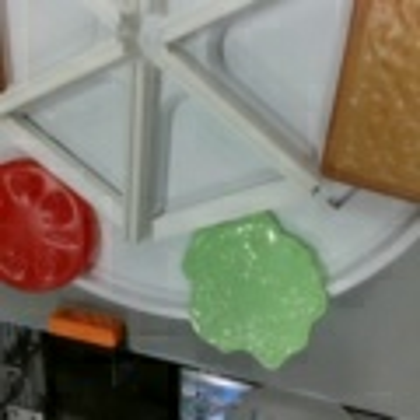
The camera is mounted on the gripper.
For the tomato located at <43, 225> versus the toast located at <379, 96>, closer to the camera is the toast.
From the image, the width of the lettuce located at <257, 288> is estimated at 6.9 cm.
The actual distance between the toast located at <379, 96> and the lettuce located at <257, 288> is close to 10.2 cm.
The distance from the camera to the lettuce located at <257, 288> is 24.6 cm.
